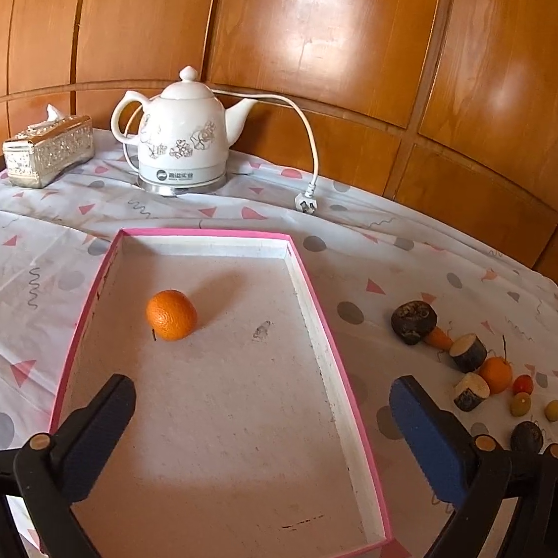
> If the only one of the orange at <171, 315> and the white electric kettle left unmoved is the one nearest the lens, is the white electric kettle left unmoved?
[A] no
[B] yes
A
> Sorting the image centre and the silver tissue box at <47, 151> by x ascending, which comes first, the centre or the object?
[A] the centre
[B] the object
B
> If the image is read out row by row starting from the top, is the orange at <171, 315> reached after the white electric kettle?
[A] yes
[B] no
A
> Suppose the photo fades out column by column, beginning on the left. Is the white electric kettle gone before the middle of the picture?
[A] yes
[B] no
A
